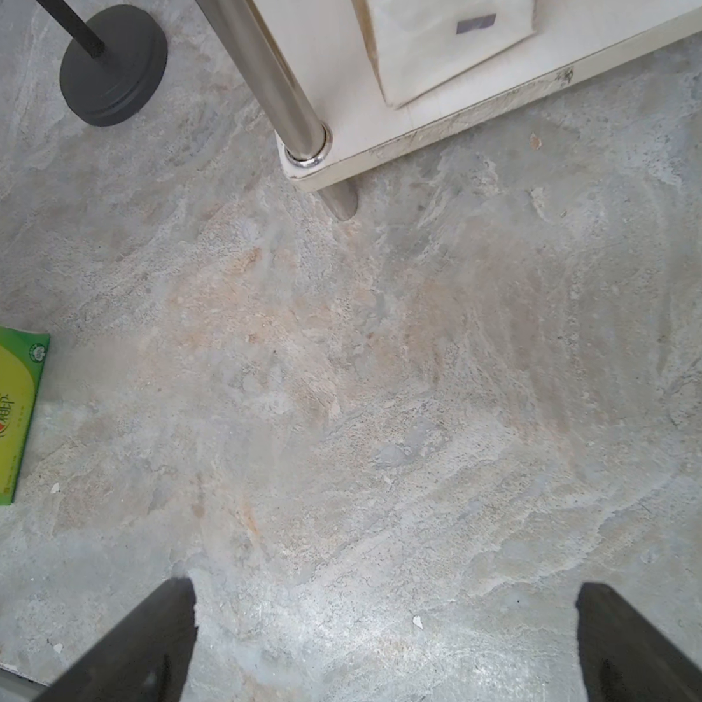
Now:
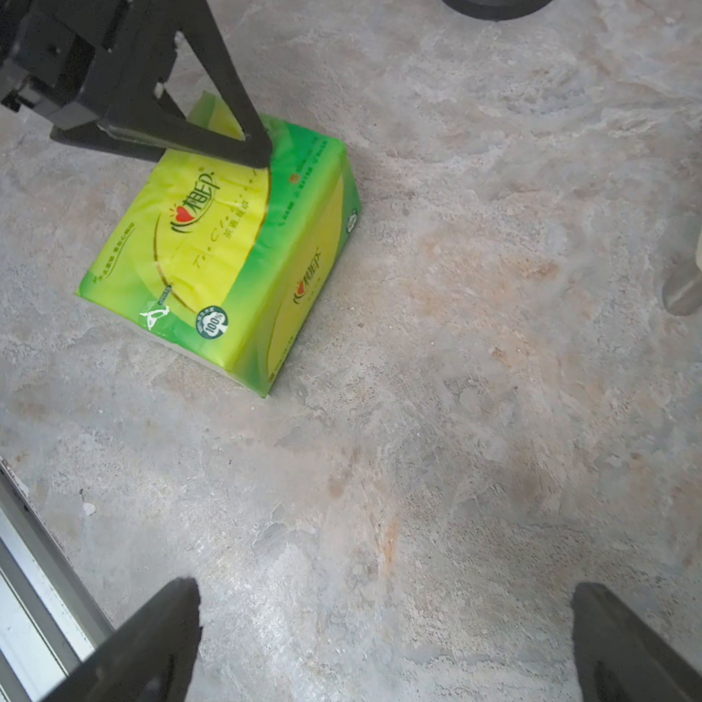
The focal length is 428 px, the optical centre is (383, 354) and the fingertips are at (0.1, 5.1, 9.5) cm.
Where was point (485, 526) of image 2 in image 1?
[302, 458]
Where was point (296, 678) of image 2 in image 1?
[238, 652]
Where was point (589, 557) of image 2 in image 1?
[375, 426]
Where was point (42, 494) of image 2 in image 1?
[25, 662]
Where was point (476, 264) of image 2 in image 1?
[209, 289]
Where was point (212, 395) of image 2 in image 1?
[94, 512]
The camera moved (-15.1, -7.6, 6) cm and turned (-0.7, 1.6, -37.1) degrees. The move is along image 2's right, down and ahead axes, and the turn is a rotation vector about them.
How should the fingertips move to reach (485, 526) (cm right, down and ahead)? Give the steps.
Same point in image 1: (302, 458)
Lens distortion: small
Corrected for the turn = (302, 458) rotated by (0.7, -1.6, 37.1) degrees = (245, 380)
Parallax in x = 245 − 485 = -240 px
Pixels from centre = 245 − 383 = -138 px
Depth = (focal length × move right − pixels from centre × move ahead) ÷ parallax = (428 × (-15.1) − (-138) × 6) ÷ (-240) = (-6462.8 − (-828)) ÷ (-240) = -5634.8 ÷ (-240) = 23.5 cm
Right of the camera ≈ 5.6 cm
Down from the camera ≈ 8.8 cm
From the fingertips = (right, down, depth) − fingertips = (5.6, 8.8, 23.5) − (0.1, 5.1, 9.5) = (5.5, 3.7, 14.0) cm
Between the fingers? no
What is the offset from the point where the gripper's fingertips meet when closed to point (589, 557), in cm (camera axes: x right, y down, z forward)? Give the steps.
Same point in image 1: (375, 426)
Lens distortion: small
Corrected for the turn = (375, 426) rotated by (0.7, -1.6, 37.1) degrees = (324, 398)
Parallax in x = 324 − 589 = -265 px
Pixels from centre = 324 − 383 = -59 px
Depth = (focal length × move right − pixels from centre × move ahead) ÷ parallax = (428 × (-15.1) − (-59) × 6) ÷ (-265) = (-6462.8 − (-354)) ÷ (-265) = -6108.8 ÷ (-265) = 23.1 cm
Right of the camera ≈ 11.2 cm
Down from the camera ≈ 10.2 cm
From the fingertips = (right, down, depth) − fingertips = (11.2, 10.2, 23.1) − (0.1, 5.1, 9.5) = (11.1, 5.1, 13.6) cm
Between the fingers? no
